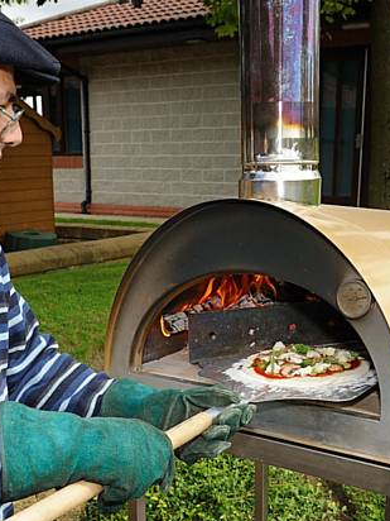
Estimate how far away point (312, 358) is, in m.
1.979
